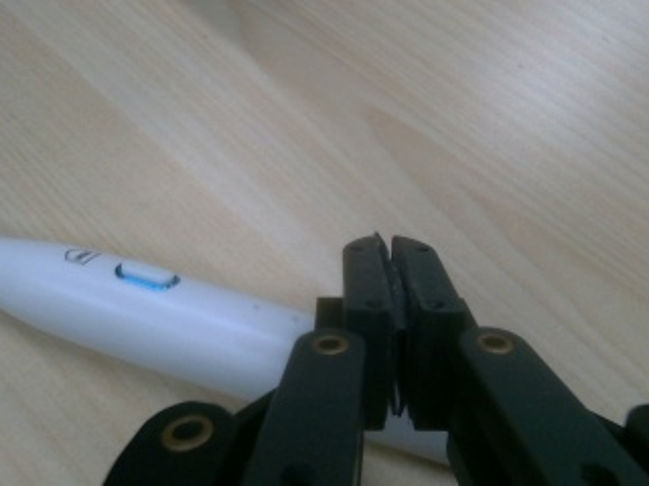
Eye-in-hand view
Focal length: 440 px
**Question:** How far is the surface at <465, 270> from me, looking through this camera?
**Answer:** It's about 5.6 inches away.

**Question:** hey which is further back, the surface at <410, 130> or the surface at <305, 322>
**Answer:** Farther: the surface at <410, 130>

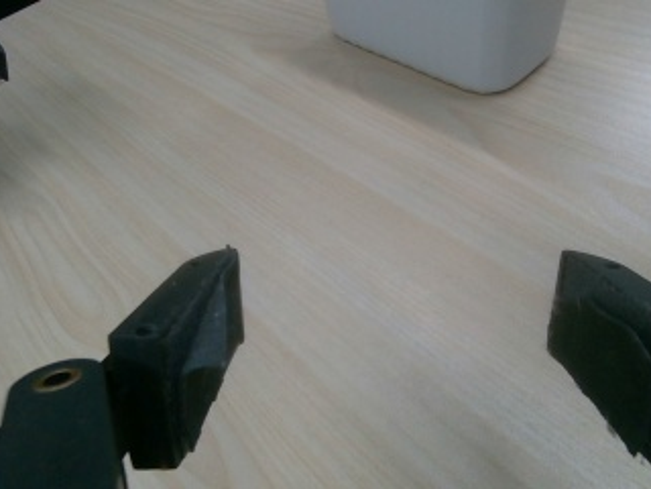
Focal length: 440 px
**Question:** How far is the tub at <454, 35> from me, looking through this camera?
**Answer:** It's about 8.6 inches away.

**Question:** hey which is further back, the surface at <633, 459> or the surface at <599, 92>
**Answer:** Farther: the surface at <599, 92>

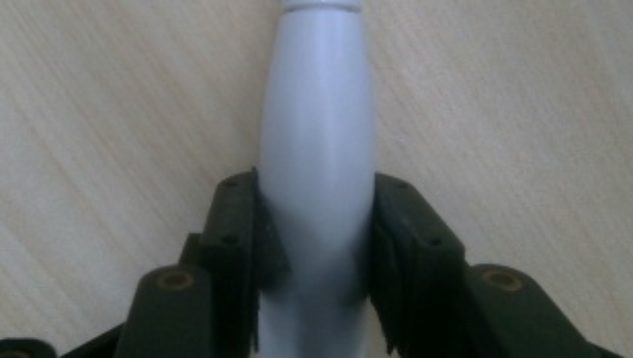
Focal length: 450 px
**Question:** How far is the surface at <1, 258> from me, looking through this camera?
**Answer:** It's about 4.3 inches away.

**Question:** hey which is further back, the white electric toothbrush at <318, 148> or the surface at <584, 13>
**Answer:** Farther: the surface at <584, 13>

